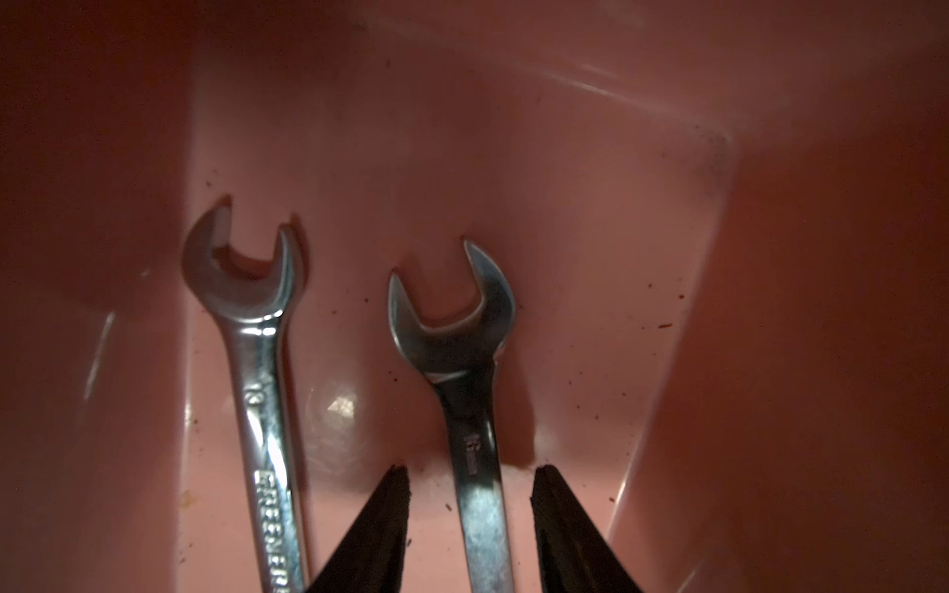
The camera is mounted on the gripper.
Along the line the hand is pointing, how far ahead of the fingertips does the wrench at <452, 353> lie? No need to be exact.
About 0.01 m along the axis.
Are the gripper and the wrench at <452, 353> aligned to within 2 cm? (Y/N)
N
